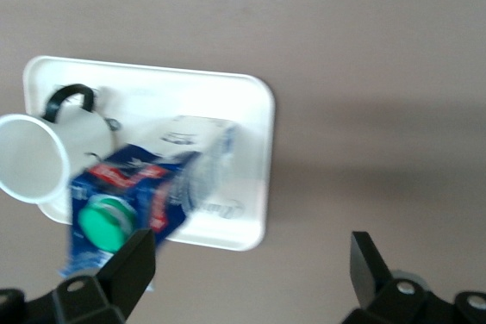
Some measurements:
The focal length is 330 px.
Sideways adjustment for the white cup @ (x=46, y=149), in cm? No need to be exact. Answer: Roughly 27 centimetres to the left.
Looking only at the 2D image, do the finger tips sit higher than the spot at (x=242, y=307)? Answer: Yes.
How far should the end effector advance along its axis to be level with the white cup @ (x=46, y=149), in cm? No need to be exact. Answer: It's 24 centimetres.
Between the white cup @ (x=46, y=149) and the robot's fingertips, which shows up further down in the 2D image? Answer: The robot's fingertips are further down in the 2D image.
